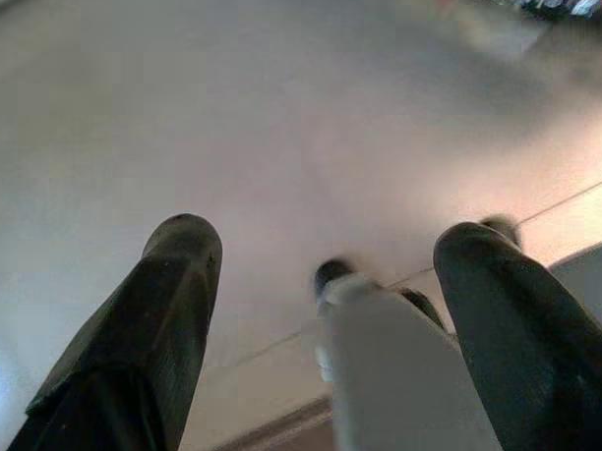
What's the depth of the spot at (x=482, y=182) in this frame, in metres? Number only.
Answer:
0.605
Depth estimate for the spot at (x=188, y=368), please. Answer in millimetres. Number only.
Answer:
72
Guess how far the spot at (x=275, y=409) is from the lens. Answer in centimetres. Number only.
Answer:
64.4
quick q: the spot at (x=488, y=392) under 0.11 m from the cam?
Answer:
Yes.
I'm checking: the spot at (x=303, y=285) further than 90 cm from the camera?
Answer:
No.
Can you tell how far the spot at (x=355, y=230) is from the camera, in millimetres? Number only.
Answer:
620
